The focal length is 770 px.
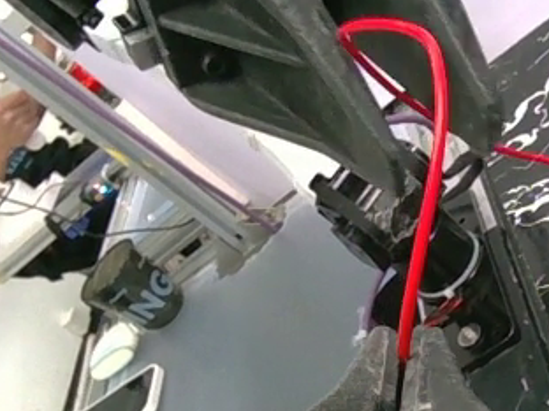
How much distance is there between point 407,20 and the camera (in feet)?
0.598

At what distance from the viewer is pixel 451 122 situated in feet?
0.591

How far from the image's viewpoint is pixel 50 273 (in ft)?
5.234

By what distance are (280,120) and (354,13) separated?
3.7cm

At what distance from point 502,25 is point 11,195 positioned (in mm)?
1001

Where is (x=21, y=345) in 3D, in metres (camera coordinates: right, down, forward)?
(-0.816, 0.472, 2.755)

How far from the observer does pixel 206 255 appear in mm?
1006

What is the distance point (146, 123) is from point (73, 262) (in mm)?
746

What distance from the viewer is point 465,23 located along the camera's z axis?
0.171 meters

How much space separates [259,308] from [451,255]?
1.000ft

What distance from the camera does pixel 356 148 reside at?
17.3 centimetres

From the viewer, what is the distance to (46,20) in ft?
1.764

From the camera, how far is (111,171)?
1.398m

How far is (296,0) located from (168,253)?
0.916 meters

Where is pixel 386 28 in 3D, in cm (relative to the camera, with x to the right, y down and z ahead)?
(2.8, -4.4, 19.2)

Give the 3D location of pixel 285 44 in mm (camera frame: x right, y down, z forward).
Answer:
(4, -37, 181)

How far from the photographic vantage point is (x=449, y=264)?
1.862 feet
